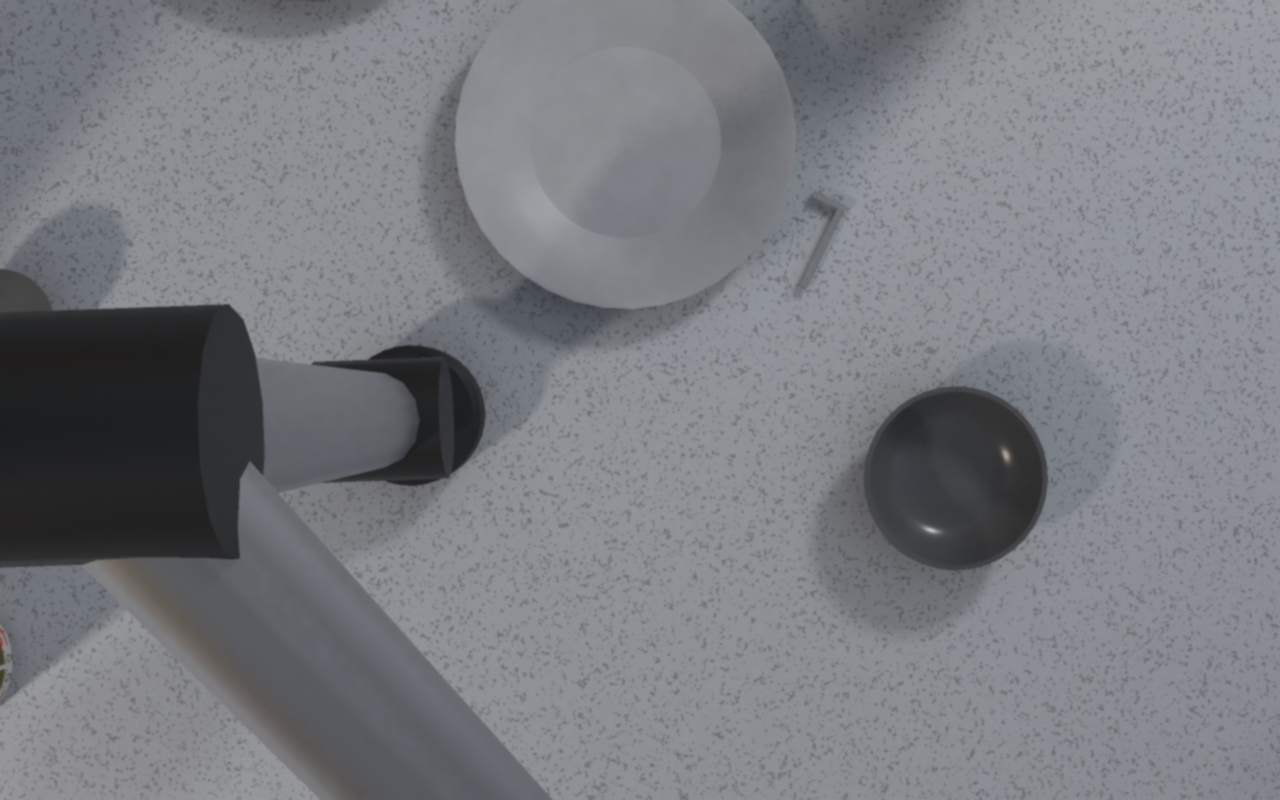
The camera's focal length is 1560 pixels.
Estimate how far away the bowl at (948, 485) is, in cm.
89.5
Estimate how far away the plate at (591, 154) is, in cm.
90.0
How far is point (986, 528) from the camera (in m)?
0.914
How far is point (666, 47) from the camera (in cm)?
91.5
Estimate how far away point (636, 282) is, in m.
0.908
